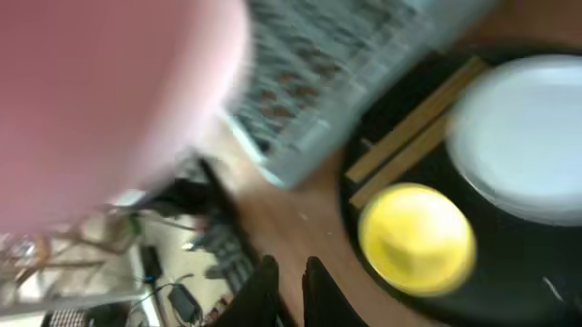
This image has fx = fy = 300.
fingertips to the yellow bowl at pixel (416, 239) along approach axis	235 millimetres
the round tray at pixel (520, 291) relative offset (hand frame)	255 millimetres right; 192 millimetres down; 165 millimetres forward
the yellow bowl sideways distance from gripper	165 millimetres right
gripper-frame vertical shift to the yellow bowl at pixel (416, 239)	178 millimetres down
